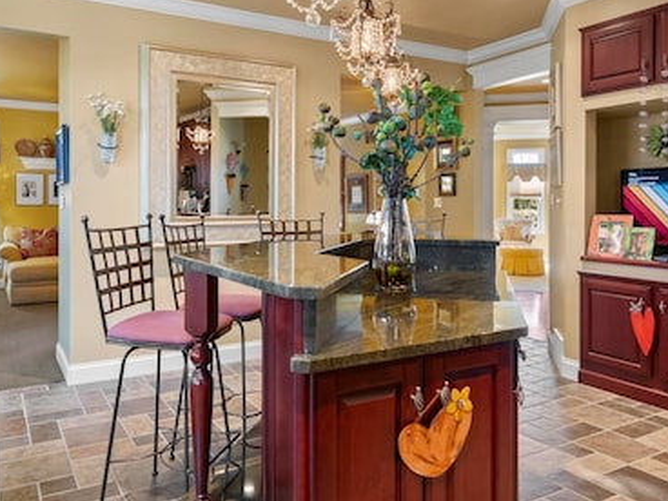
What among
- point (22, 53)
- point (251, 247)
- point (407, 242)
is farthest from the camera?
point (22, 53)

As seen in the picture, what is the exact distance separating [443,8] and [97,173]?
3008mm

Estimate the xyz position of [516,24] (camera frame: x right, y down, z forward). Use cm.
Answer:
(162, -201, 482)

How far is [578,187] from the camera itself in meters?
4.13

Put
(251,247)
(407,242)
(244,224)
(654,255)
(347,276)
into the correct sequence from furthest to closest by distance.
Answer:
1. (244,224)
2. (654,255)
3. (251,247)
4. (407,242)
5. (347,276)

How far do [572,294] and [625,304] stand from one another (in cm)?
44

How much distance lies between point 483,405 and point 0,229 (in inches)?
353

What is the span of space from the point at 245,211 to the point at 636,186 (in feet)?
9.93

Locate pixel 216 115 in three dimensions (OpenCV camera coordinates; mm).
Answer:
(-973, -1133, 4551)

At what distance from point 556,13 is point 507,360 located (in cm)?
369

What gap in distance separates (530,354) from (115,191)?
12.1 feet

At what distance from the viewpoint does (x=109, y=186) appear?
414cm

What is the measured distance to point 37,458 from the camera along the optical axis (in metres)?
2.95

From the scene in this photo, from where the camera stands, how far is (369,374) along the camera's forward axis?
1.37 meters

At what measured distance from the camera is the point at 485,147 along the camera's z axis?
636 centimetres

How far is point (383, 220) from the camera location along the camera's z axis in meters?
2.13

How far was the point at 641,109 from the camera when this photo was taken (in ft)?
13.1

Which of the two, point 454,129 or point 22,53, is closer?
point 454,129

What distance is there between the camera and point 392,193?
2.09 meters

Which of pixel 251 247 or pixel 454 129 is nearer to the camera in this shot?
pixel 454 129

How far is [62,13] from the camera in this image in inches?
152

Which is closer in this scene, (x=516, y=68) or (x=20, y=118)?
(x=516, y=68)

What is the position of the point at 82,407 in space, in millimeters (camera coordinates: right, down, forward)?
(-1626, 1002, 3681)
